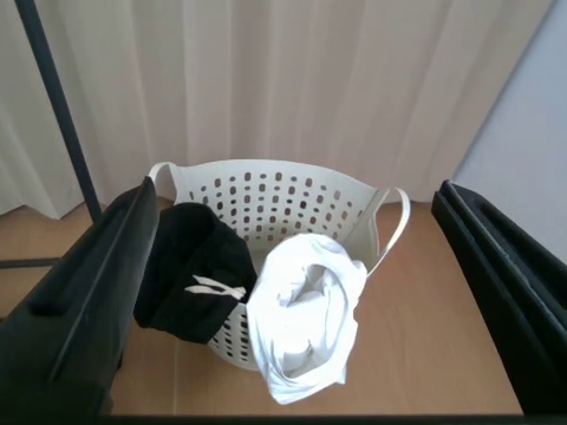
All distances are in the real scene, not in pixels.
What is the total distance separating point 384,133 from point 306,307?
24.59 inches

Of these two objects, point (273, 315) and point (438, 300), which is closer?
point (273, 315)

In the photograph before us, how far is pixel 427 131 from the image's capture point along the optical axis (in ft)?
3.49

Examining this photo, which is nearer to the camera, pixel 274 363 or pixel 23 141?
pixel 274 363

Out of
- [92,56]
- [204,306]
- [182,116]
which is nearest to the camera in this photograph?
[204,306]

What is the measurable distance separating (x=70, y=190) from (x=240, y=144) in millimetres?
482

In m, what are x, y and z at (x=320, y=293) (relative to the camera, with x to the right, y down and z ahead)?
(0.059, 0.130, 0.624)

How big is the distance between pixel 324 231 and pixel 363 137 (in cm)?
30.1

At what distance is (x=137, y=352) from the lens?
842 mm

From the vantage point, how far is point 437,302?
104.0 centimetres

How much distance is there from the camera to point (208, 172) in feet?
2.64

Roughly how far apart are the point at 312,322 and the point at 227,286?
141mm

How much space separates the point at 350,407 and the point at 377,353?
0.15m

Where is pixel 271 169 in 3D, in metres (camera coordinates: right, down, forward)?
(-0.028, -0.097, 0.860)

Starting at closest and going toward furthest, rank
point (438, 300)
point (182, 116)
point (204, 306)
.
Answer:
point (204, 306) < point (182, 116) < point (438, 300)

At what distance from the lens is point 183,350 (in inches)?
33.83

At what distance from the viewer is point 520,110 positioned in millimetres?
960

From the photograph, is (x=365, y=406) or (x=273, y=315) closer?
(x=273, y=315)

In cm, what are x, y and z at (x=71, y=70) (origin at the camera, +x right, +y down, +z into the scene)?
(-43.0, -28.9, 76.1)

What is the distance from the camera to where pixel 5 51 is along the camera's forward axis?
74.5 centimetres

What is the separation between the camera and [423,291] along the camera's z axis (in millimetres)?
1058

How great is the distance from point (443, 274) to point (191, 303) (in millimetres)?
810

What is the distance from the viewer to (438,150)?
1.12 m
